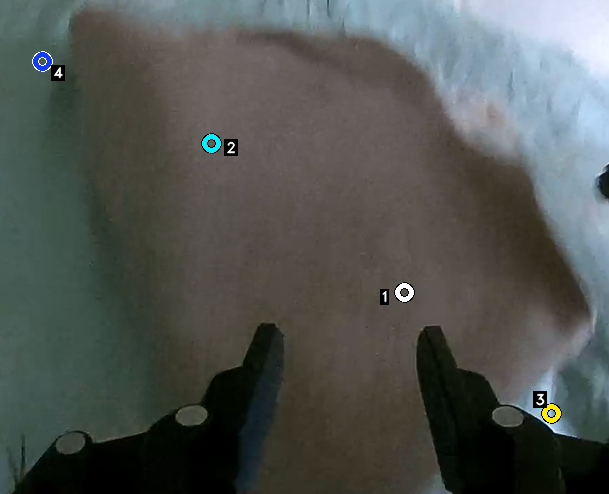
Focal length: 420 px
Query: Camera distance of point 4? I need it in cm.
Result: Approximately 23.7 cm
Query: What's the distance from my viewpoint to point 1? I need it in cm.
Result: Approximately 18.4 cm
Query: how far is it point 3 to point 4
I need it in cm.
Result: Approximately 40.2 cm
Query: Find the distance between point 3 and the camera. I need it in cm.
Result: Approximately 20.1 cm
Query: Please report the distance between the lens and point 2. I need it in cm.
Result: Approximately 18.4 cm
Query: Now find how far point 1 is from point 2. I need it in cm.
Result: Approximately 11.0 cm
